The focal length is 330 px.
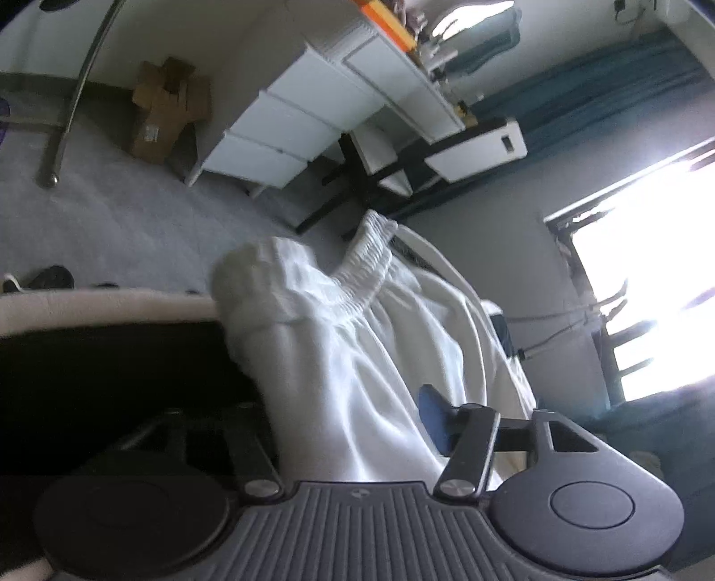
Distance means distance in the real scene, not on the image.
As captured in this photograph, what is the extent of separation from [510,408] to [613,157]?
5.923 ft

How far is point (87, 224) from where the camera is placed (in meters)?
0.64

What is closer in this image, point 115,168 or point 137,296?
point 137,296

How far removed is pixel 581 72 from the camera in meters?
1.22

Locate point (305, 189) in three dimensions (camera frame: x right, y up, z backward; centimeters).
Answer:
(-26.3, 52.9, -148.7)

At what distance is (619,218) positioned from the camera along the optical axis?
55.49 inches

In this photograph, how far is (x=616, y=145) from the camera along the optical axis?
1.28 m

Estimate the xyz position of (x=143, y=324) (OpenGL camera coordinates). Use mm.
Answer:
(-110, -12, -139)

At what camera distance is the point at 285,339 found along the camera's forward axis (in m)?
0.13

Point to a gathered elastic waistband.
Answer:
(367, 263)

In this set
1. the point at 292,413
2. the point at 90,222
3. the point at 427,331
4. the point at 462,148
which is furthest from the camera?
the point at 462,148

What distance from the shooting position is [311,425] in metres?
0.11

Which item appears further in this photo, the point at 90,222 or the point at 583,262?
the point at 583,262

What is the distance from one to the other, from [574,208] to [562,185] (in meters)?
0.14

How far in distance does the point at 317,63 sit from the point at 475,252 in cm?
134.9

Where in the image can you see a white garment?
(358,358)

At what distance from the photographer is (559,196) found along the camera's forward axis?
59.52 inches

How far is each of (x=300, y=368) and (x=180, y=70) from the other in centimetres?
122.4

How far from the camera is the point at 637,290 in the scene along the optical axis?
54.04 inches
